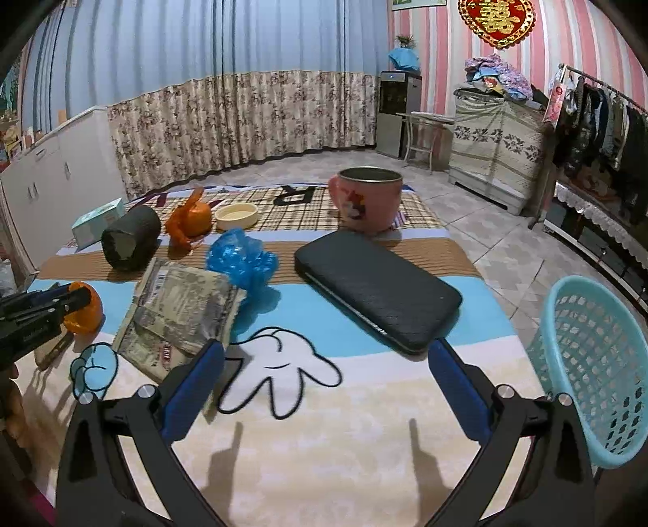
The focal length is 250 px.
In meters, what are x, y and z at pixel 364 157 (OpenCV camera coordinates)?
(0.421, -1.161, 2.467)

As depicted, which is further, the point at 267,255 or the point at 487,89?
the point at 487,89

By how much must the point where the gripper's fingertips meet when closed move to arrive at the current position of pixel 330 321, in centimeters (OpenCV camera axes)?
(0.3, 0.8, 6.6)

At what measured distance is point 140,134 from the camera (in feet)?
4.807

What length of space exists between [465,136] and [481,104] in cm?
33.6

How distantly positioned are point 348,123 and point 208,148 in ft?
5.038

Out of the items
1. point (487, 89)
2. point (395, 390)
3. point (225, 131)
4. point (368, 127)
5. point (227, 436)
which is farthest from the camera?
point (368, 127)

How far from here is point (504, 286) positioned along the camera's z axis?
897mm

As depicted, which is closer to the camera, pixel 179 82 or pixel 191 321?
pixel 191 321

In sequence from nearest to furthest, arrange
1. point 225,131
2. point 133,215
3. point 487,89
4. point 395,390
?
point 395,390, point 133,215, point 487,89, point 225,131

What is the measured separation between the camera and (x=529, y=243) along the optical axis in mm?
1190

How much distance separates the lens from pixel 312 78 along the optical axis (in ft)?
6.604

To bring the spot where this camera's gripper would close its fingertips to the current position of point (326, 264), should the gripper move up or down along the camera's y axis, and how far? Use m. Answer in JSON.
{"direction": "up", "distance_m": 0.038}

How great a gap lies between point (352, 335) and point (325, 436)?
3.17 inches

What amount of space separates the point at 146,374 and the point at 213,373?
114 mm

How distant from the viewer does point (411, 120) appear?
2122mm

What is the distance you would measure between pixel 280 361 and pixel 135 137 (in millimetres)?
2337

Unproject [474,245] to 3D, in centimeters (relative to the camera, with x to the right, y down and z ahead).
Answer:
(79.3, -11.1, 115.1)

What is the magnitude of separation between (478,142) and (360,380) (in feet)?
6.802

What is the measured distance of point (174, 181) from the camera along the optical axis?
190.4cm

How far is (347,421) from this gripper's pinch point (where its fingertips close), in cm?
5.9

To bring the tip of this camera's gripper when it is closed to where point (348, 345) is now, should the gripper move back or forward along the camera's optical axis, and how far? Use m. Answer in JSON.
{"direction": "forward", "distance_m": 0.048}

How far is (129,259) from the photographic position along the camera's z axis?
237 mm

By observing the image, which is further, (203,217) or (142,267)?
(203,217)

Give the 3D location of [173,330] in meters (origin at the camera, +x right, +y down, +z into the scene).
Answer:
(-0.106, 0.045, 0.147)

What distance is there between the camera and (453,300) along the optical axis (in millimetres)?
187

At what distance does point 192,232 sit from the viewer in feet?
0.939
